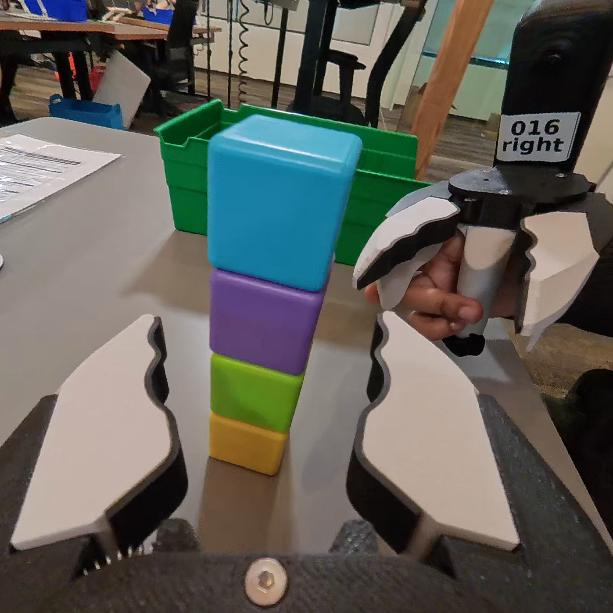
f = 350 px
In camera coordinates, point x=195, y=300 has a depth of 31.0 cm.
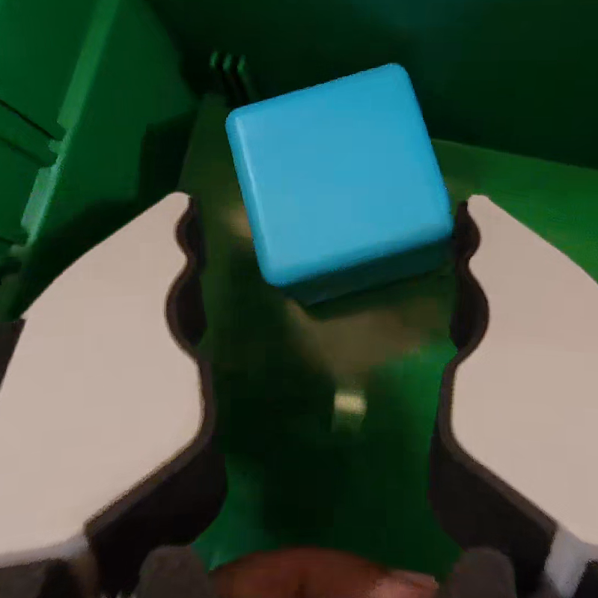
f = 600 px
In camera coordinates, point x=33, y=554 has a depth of 6.6 cm.
